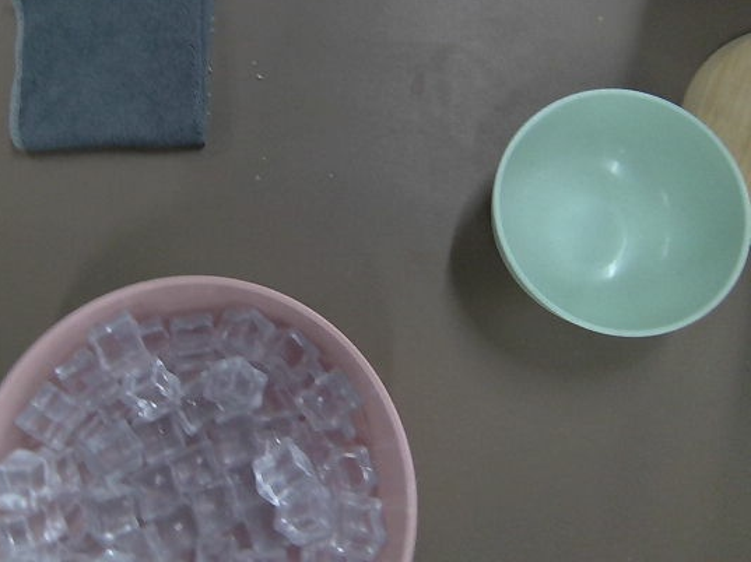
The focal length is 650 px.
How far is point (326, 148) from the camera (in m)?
0.412
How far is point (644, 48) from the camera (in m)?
0.418
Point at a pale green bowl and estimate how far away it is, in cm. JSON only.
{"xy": [621, 211], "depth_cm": 38.9}
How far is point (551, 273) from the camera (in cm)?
38.2
